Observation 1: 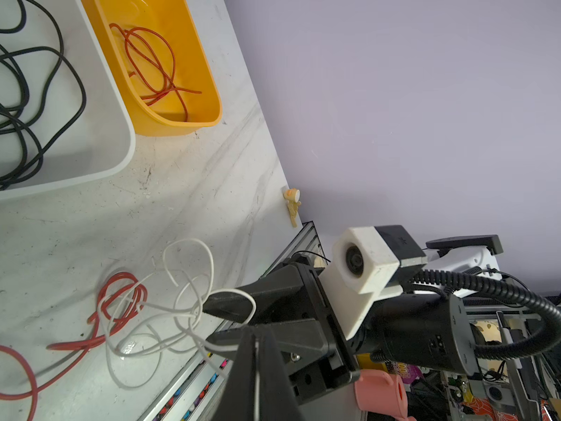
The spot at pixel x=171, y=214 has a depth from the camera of 32.8cm.
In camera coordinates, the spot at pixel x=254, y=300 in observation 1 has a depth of 18.2cm.
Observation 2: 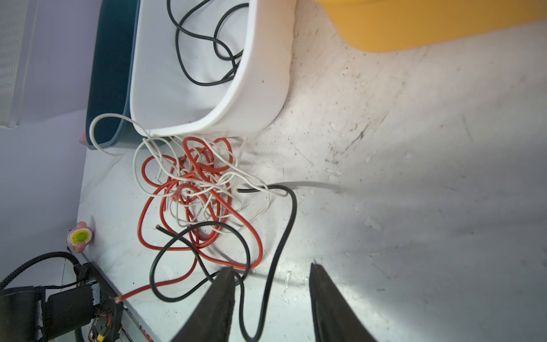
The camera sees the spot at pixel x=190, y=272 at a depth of 21.3cm.
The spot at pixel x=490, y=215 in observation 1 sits 58.0cm from the camera.
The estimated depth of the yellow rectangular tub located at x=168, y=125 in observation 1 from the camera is 28.3cm.
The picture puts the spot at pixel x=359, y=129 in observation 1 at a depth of 63.5cm.
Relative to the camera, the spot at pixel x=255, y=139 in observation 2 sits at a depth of 18.0cm.
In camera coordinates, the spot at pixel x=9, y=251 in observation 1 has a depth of 18.2cm.
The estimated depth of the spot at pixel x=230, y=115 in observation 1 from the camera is 51.5cm.
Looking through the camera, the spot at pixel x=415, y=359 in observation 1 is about 21.6cm away.
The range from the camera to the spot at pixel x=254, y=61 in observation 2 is 10.8cm.
